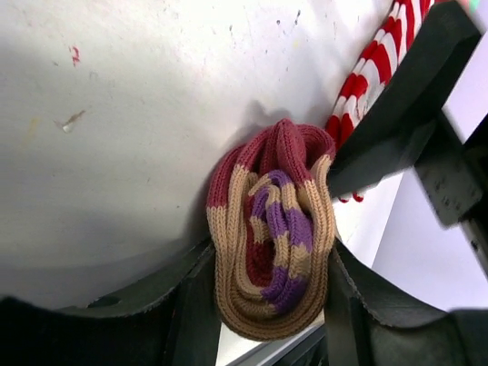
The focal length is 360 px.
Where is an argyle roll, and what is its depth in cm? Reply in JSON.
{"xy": [271, 219], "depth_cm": 12.1}
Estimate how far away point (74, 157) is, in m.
0.085
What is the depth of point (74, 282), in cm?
9.6
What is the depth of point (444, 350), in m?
0.033
